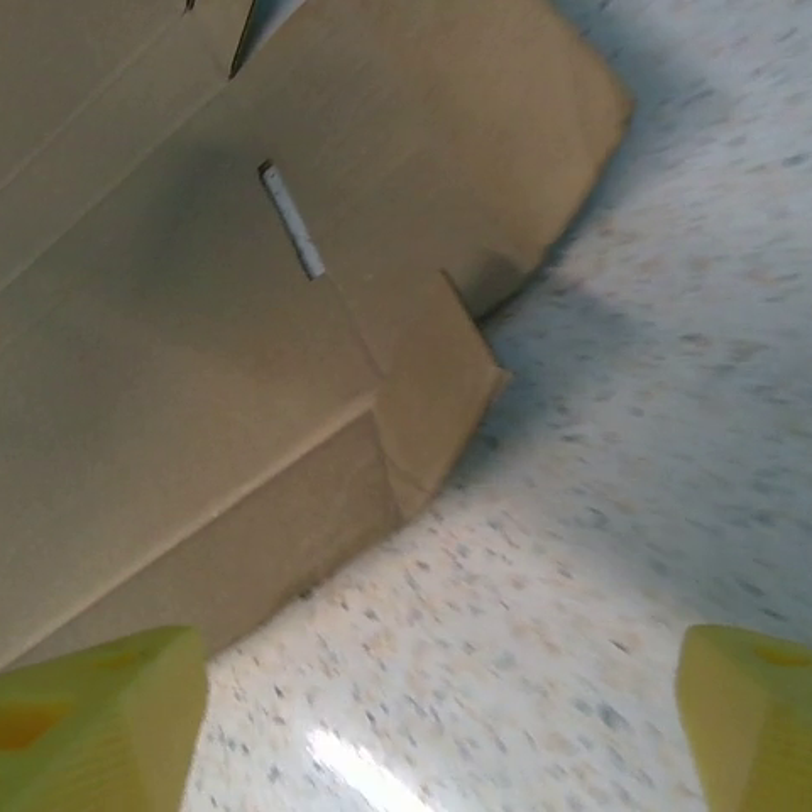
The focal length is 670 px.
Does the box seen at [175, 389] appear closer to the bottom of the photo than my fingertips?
Nope
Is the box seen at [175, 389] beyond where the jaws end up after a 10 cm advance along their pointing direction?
Yep
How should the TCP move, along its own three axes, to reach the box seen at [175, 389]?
Left 9.3 cm, down 2.5 cm and forward 14.7 cm
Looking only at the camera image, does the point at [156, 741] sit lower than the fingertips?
Yep
